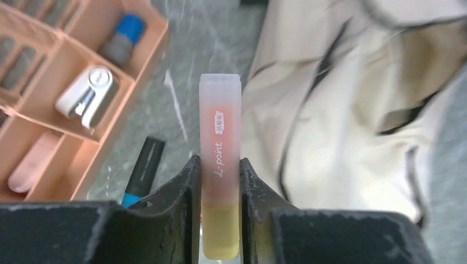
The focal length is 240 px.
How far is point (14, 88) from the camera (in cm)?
27.6
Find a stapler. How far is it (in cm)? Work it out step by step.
Position in the image: (85, 100)
Edges: (74, 116), (106, 68)
Size in the image = sqrt((106 - 74)^2 + (116 - 68)^2) = 58 px
Physical size ≈ 6.2 cm
Distance from the camera = focal length * physical size / size in the image = 240 * 6.2 / 58 = 25.7 cm
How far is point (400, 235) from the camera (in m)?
0.032
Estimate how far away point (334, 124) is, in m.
0.229
